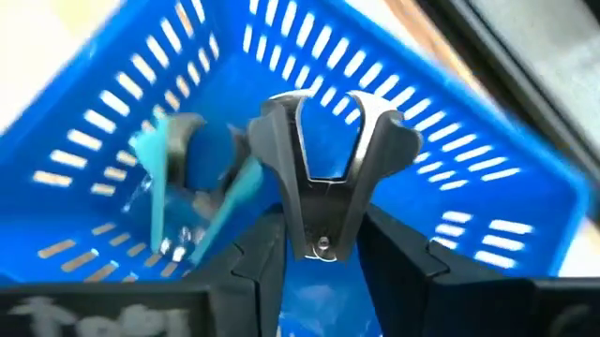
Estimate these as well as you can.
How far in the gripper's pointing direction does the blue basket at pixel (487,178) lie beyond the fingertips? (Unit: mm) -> Approx. 26 millimeters.
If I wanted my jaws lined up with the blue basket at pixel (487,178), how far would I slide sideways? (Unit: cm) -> Close to 7.2 centimeters to the right.
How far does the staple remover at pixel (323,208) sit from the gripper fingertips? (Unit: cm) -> 1.8 centimeters, roughly.
